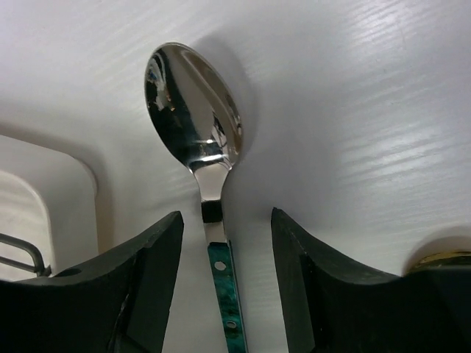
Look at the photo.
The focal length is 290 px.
Is the gripper to the left of the spoon at (x=192, y=109) in the image?
=> nope
tcp to the spoon at (x=192, y=109) along the approach axis, how far
(Unit: m) Roughly is fine. Number only.
=> 0.01
the depth at the teal handle at (x=219, y=251)? (Unit: m) Roughly is fine. Number only.
=> 0.15
